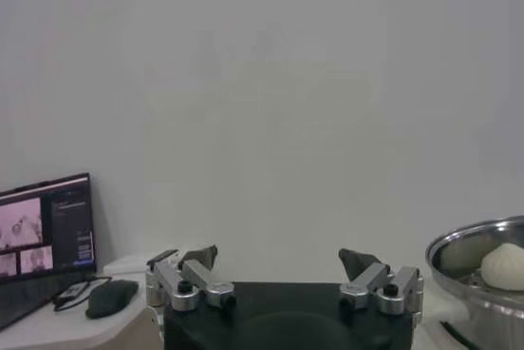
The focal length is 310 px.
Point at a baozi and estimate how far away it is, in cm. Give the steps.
Pixel: (512, 266)
Opposite edges: (514, 244), (514, 290)
Apparent size = 290 − 244 = 46 px
True size ≈ 6.3 cm
Distance = focal length × true size / apparent size = 310 × 6.3 / 46 = 42.5 cm
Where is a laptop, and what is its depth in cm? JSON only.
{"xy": [34, 238], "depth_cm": 81.1}
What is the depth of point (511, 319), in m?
0.289
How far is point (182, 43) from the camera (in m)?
0.766
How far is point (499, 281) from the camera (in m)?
0.437
